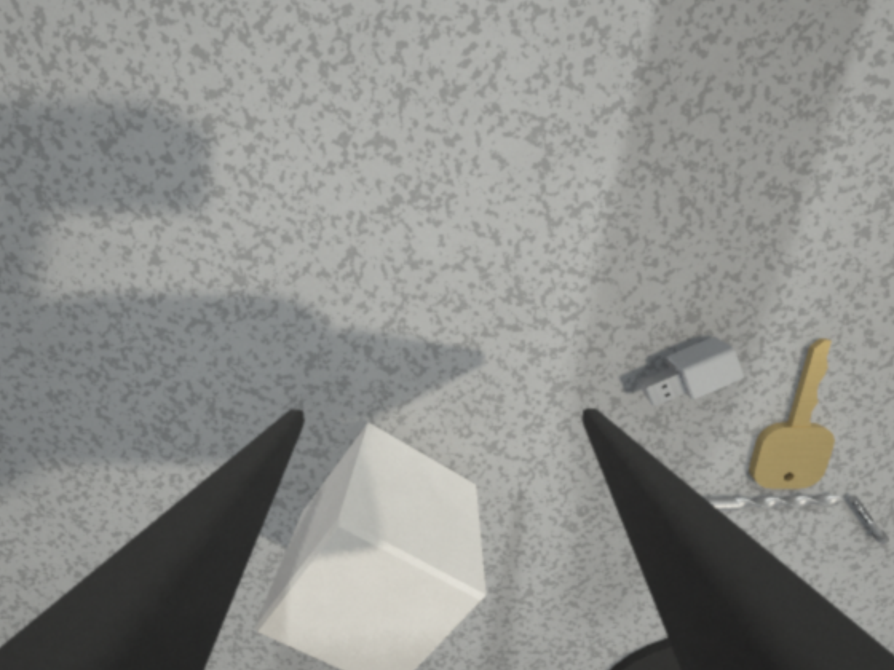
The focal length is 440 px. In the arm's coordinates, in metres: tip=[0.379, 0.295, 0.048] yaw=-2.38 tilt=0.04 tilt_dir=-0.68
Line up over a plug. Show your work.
Plug: pixel (693, 372)
Going straight down, the gripper lands at: (444, 352)
Offset right in the picture: about 0.082 m
Offset up in the picture: about -0.002 m
Picture right, in the arm's axes = (cos(yaw), sin(yaw)) = (cos(-2.38), sin(-2.38)) = (-0.724, -0.690)
Picture up, in the arm's axes = (-sin(yaw), cos(yaw)) = (0.690, -0.724)
Move = offset right * picture right + offset up * picture up = 0.082 * (-0.724, -0.690) + (-0.002) * (0.690, -0.724) = (-0.061, -0.055) m
Goal = tip + move = (0.379, 0.295) + (-0.061, -0.055) = (0.318, 0.240) m
Distance to move = sqrt((-0.061)^2 + (-0.055)^2) = 0.082 m
Lined up before the move (within 0.02 m)? 0.082 >= 0.02, so no
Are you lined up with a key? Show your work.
Key: pixel (799, 437)
Going straight down, the gripper lands at: (444, 352)
Offset right in the picture: about 0.131 m
Offset up in the picture: about -0.034 m
Picture right, in the arm's axes = (cos(yaw), sin(yaw)) = (cos(-2.38), sin(-2.38)) = (-0.724, -0.690)
Picture up, in the arm's axes = (-sin(yaw), cos(yaw)) = (0.690, -0.724)
Move = offset right * picture right + offset up * picture up = 0.131 * (-0.724, -0.690) + (-0.034) * (0.690, -0.724) = (-0.118, -0.066) m
Goal = tip + move = (0.379, 0.295) + (-0.118, -0.066) = (0.261, 0.229) m
Distance to move = sqrt((-0.118)^2 + (-0.066)^2) = 0.135 m
Lined up (within 0.02 m)? 0.135 >= 0.02, so no
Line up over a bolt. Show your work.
Bolt: pixel (869, 520)
Going straight down, the gripper lands at: (444, 352)
Offset right in the picture: about 0.169 m
Offset up in the picture: about -0.072 m
Picture right, in the arm's axes = (cos(yaw), sin(yaw)) = (cos(-2.38), sin(-2.38)) = (-0.724, -0.690)
Picture up, in the arm's axes = (-sin(yaw), cos(yaw)) = (0.690, -0.724)
Move = offset right * picture right + offset up * picture up = 0.169 * (-0.724, -0.690) + (-0.072) * (0.690, -0.724) = (-0.172, -0.064) m
Goal = tip + move = (0.379, 0.295) + (-0.172, -0.064) = (0.207, 0.231) m
Distance to move = sqrt((-0.172)^2 + (-0.064)^2) = 0.184 m
Lined up before the move (within 0.02 m)? 0.184 >= 0.02, so no
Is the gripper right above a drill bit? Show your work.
Drill bit: pixel (773, 501)
Going straight down, the gripper lands at: (444, 352)
Offset right in the picture: about 0.129 m
Offset up in the picture: about -0.062 m
Picture right, in the arm's axes = (cos(yaw), sin(yaw)) = (cos(-2.38), sin(-2.38)) = (-0.724, -0.690)
Picture up, in the arm's axes = (-sin(yaw), cos(yaw)) = (0.690, -0.724)
Move = offset right * picture right + offset up * picture up = 0.129 * (-0.724, -0.690) + (-0.062) * (0.690, -0.724) = (-0.136, -0.044) m
Goal = tip + move = (0.379, 0.295) + (-0.136, -0.044) = (0.243, 0.251) m
Distance to move = sqrt((-0.136)^2 + (-0.044)^2) = 0.143 m
Lined up (within 0.02 m)? 0.143 >= 0.02, so no
